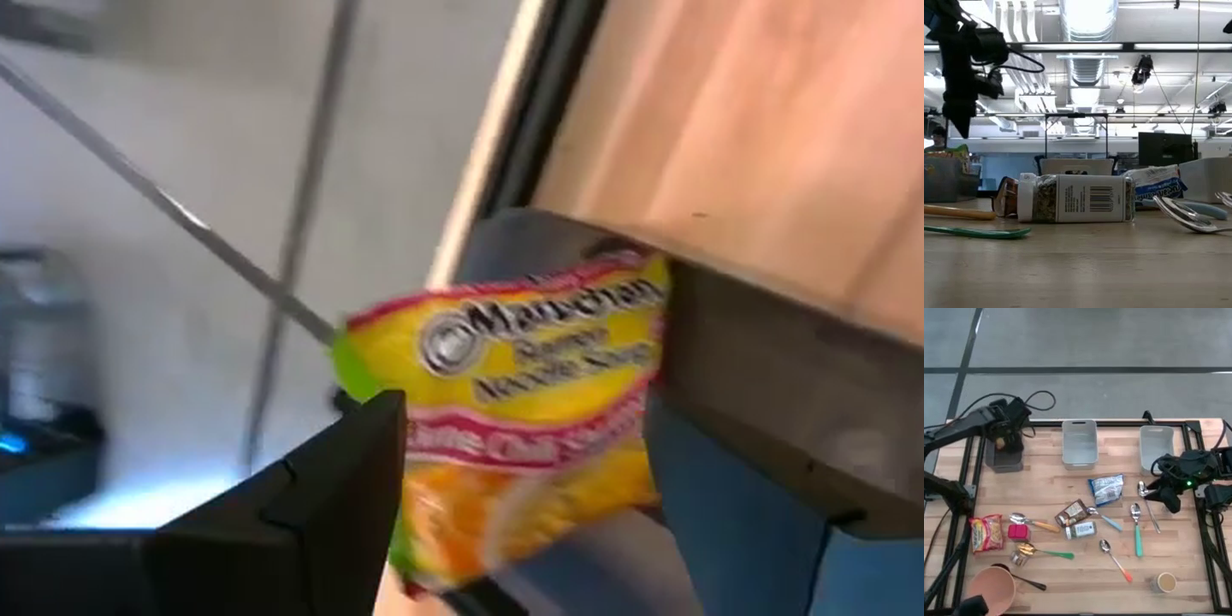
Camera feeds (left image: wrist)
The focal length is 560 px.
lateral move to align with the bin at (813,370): right by 119 millimeters
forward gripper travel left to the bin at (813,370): 95 millimeters
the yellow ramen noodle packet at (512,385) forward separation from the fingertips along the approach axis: 72 millimeters
